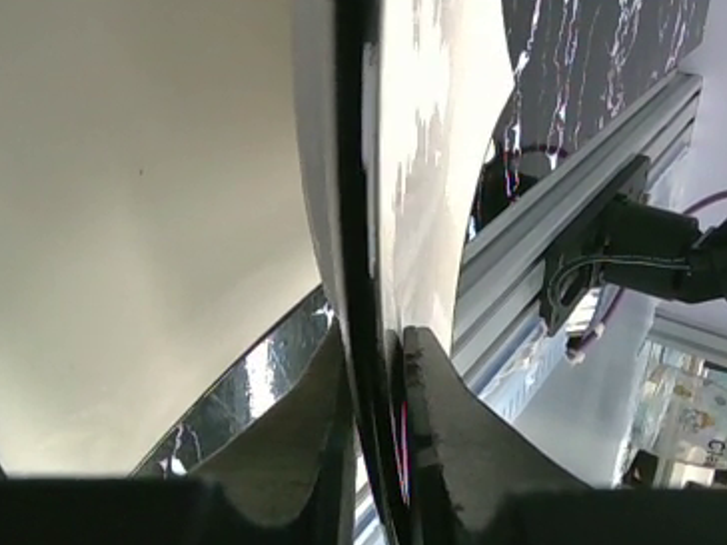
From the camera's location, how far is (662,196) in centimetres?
74.7

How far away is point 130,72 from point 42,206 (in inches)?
1.45

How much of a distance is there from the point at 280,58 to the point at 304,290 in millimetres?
82

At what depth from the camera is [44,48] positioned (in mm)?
161

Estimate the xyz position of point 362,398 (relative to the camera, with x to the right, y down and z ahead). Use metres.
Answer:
(0.000, 0.016, 0.102)

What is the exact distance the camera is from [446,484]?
0.07 metres

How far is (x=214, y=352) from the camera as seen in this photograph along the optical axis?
0.778 feet

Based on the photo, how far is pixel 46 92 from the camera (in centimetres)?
16.5

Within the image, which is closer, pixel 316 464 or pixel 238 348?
pixel 316 464

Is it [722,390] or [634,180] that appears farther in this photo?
[722,390]

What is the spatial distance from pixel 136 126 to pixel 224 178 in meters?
0.04

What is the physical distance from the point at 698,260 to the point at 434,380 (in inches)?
17.69

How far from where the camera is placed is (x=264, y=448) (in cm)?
8.4

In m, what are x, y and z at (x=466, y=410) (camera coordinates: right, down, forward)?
(0.013, 0.017, 0.095)

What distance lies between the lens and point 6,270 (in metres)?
0.17

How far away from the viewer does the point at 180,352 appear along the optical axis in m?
0.22

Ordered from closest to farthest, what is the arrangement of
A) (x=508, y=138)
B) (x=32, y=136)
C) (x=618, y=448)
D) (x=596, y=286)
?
1. (x=32, y=136)
2. (x=508, y=138)
3. (x=596, y=286)
4. (x=618, y=448)

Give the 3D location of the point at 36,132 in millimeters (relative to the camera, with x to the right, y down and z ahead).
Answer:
(-69, -30, 166)

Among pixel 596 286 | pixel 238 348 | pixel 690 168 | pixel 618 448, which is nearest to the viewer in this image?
pixel 238 348

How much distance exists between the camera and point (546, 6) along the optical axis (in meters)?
0.38

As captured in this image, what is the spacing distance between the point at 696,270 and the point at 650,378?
55.3 cm

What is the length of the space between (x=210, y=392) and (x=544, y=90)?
25.8 centimetres
